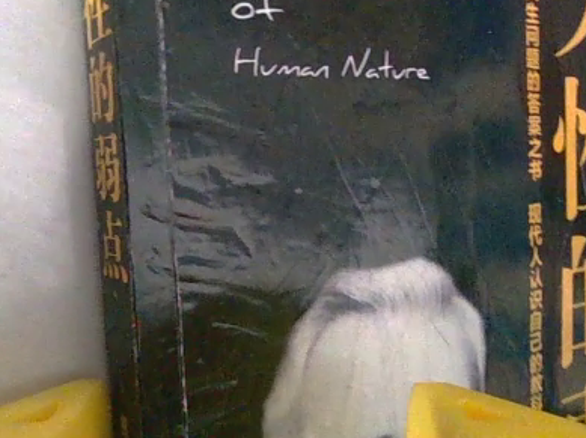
Which ways, and how much each, should the gripper shift so its fingertips land on the book at 381,57? -> The gripper-frame move from the fingertips to the book at 381,57 is 20 mm right, 48 mm up and 32 mm forward.
